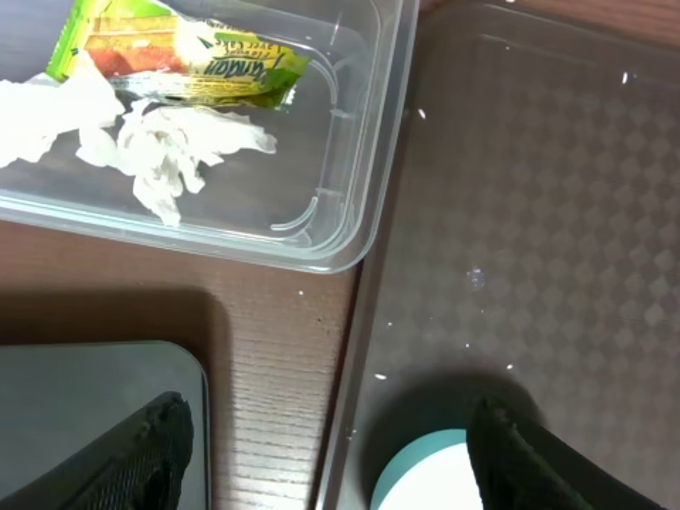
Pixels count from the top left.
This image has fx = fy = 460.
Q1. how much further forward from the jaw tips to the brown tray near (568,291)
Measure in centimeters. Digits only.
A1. 17.8

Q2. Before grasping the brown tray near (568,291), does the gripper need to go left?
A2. No.

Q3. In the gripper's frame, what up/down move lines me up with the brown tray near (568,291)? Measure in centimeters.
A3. down: 7.4

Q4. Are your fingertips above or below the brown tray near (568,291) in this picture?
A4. Below.

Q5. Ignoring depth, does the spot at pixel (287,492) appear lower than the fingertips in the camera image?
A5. Yes.

